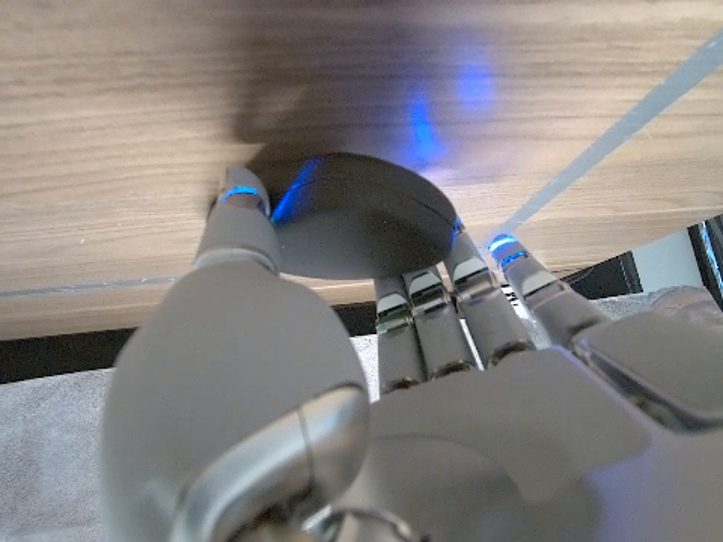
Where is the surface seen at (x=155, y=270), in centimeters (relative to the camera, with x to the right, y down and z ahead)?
(-18.3, 0.0, 30.0)

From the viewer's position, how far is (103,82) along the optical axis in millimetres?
116

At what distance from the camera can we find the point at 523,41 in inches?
4.62

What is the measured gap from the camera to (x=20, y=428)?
1.571ft

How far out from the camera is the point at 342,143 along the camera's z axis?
160 mm

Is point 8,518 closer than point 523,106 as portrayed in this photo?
No

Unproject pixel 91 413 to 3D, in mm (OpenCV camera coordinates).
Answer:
(-396, 192, 486)

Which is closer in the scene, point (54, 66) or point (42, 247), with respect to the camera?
point (54, 66)

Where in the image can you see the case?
[357,219]

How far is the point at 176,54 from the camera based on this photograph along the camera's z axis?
0.110m

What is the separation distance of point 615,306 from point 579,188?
0.450 m

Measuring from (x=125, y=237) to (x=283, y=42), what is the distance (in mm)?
188

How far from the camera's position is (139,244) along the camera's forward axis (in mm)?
246

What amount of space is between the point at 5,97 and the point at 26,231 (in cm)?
12.8

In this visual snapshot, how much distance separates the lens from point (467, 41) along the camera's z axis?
0.115 metres

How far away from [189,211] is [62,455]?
500 mm

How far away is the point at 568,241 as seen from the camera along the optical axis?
35.2 centimetres

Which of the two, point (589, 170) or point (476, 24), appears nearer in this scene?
point (476, 24)
